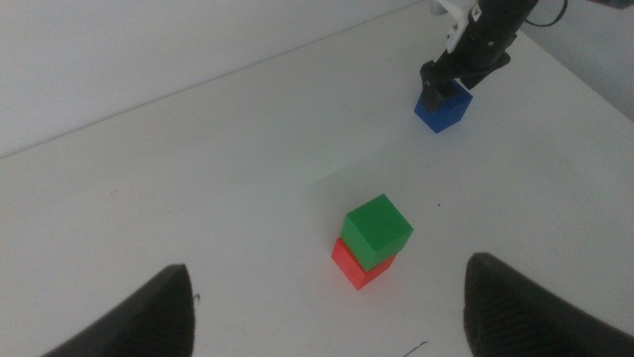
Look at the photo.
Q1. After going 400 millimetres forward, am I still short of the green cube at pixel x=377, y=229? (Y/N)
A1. N

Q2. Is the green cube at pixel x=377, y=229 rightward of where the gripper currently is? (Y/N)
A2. Y

